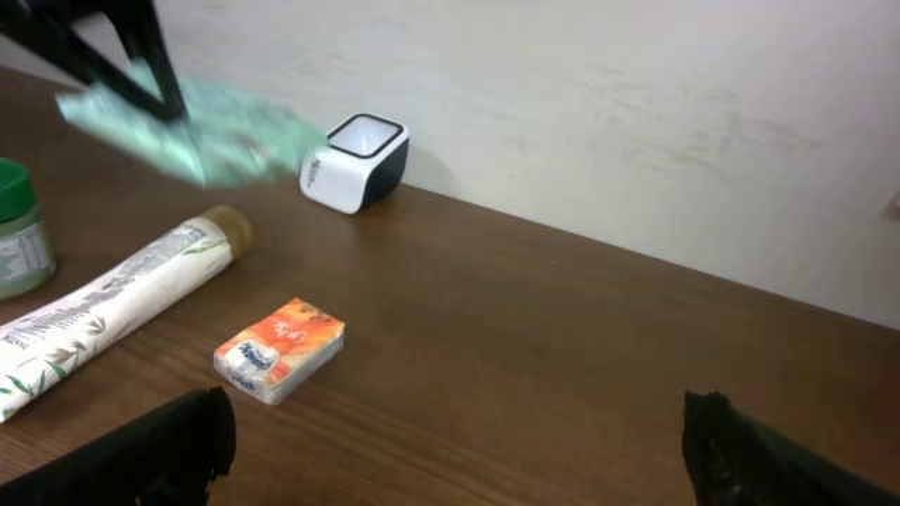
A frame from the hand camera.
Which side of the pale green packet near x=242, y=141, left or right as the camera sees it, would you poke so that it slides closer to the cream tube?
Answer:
Right
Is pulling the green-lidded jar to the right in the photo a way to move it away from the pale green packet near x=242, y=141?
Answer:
No
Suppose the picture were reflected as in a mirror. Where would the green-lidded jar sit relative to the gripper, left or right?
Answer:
Right
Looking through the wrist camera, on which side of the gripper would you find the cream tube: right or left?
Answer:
Left
